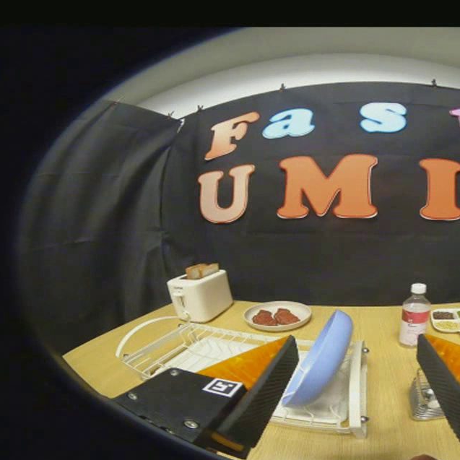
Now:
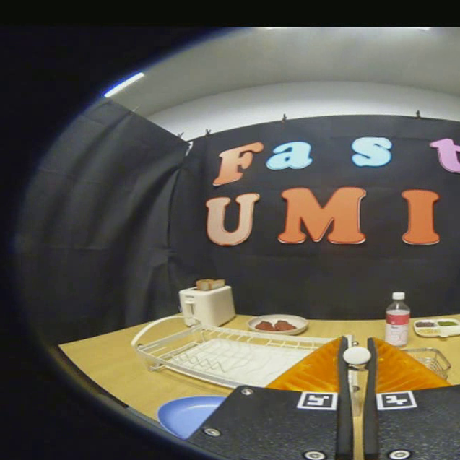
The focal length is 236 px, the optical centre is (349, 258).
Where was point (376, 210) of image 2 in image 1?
[389, 180]
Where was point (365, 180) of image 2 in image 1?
[376, 147]
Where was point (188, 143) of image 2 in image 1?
[180, 121]
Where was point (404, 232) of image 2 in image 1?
[421, 205]
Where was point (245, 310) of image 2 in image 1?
[244, 295]
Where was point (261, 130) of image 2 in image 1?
[257, 100]
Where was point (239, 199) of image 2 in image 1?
[233, 172]
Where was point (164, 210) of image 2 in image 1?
[155, 191]
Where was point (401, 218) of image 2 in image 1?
[418, 190]
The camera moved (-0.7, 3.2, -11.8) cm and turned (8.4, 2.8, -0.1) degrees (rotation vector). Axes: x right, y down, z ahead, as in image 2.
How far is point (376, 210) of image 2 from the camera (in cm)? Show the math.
Same point in image 1: (389, 180)
Lens distortion: too large to triangulate
Estimated depth: about 91.7 cm
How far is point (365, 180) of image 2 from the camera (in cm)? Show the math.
Same point in image 1: (376, 147)
Lens distortion: too large to triangulate
Estimated depth: about 92.2 cm
